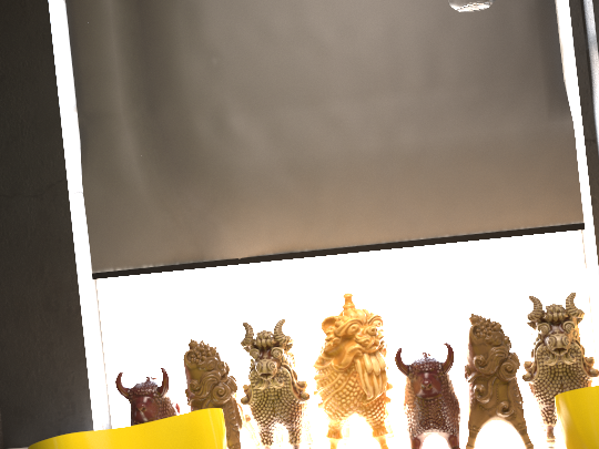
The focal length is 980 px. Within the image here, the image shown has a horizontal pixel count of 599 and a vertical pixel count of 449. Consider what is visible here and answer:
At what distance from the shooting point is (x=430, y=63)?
4.30 metres

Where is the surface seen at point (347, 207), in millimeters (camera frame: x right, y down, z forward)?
(210, -74, 4334)

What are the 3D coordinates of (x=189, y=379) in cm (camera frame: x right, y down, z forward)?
(-42, 60, 375)

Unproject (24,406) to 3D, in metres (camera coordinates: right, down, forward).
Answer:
(-1.27, 0.84, 4.48)

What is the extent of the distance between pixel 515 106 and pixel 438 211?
1.81 ft

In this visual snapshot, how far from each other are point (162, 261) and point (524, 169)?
5.37 ft

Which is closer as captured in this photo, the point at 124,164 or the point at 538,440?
the point at 538,440

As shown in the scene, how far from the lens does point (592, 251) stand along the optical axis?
432 cm

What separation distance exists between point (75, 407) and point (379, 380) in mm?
1570

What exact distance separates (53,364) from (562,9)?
2783 mm

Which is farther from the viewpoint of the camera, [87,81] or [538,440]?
[87,81]

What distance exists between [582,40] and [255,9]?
4.63 ft

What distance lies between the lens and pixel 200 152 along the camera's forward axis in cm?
435

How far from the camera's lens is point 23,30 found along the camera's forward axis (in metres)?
4.44

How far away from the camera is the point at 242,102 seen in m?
4.36

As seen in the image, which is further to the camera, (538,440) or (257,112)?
(257,112)

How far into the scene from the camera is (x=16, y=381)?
4.47 meters

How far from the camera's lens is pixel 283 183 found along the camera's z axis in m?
4.34

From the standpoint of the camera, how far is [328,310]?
4.63 m

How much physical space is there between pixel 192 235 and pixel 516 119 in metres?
1.50

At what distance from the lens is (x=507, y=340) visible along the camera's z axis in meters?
3.66
